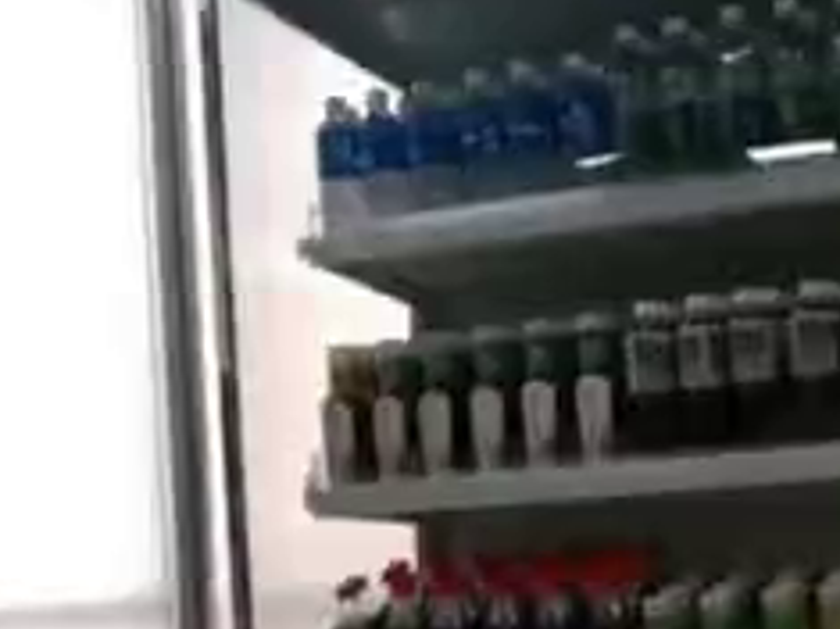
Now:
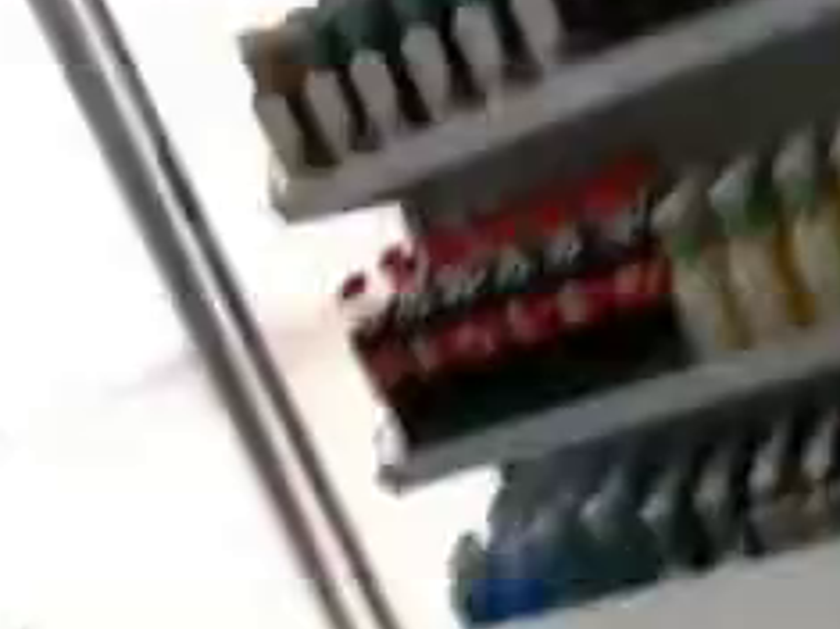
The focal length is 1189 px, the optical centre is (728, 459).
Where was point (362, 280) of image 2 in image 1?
[363, 585]
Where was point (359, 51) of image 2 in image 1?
[431, 391]
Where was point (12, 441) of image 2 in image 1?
out of view
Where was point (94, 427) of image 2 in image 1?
out of view
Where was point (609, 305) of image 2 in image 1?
out of view
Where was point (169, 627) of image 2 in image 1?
out of view
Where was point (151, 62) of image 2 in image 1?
[246, 340]
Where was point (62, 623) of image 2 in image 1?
out of view
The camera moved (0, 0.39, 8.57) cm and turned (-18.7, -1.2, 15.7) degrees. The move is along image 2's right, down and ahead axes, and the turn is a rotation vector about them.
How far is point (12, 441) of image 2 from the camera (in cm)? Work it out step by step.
In image 1: out of view, so can't triangulate
Depth ≈ 251.4 cm
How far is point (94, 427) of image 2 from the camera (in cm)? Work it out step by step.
In image 1: out of view, so can't triangulate
Depth ≈ 245.0 cm
